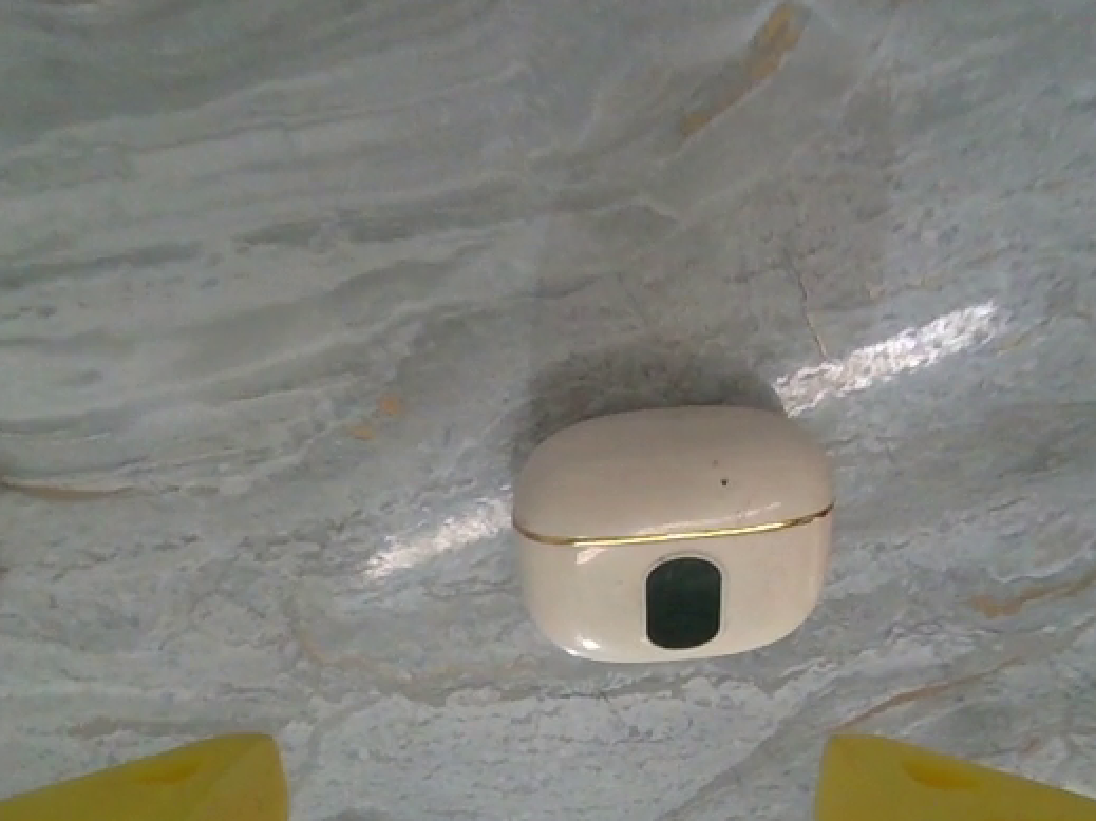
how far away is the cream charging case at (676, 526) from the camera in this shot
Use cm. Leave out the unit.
12.9
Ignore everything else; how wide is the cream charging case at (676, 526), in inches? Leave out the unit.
2.0
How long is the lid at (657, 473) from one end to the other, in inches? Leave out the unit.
2.0
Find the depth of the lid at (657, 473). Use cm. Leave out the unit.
13.0
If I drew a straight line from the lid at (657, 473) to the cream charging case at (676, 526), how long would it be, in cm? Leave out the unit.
0.9
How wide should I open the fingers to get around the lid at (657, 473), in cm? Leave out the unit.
2.1
